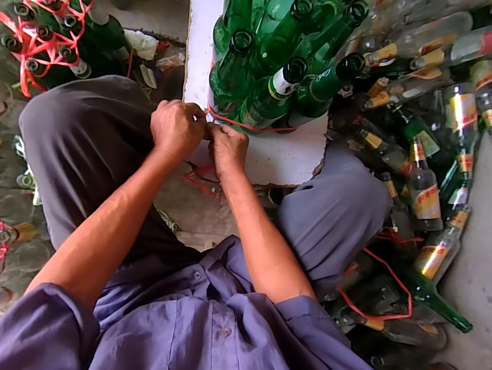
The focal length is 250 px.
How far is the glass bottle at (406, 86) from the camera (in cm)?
68.0
